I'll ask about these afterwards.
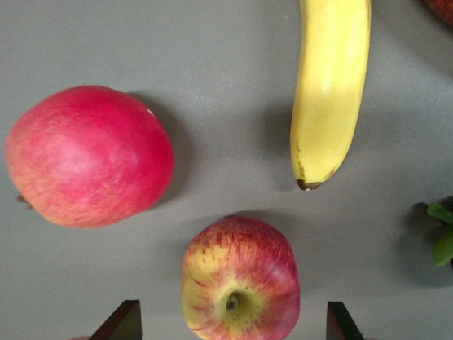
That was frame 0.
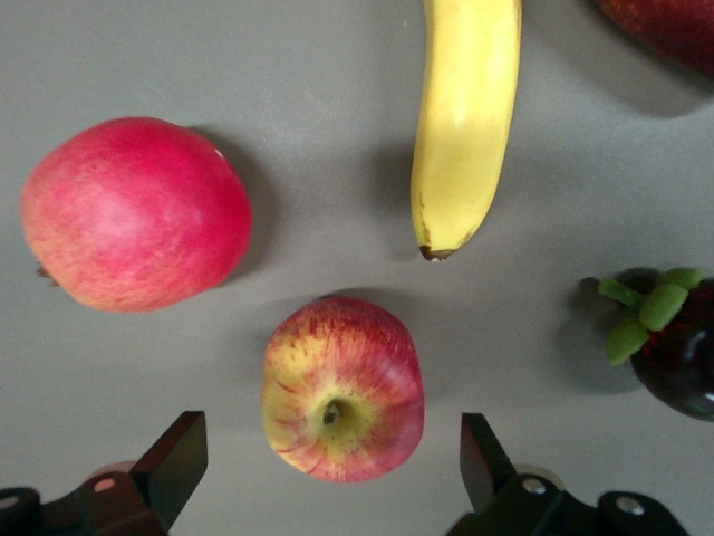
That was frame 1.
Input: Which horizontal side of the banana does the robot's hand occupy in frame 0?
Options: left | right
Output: left
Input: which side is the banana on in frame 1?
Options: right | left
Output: right
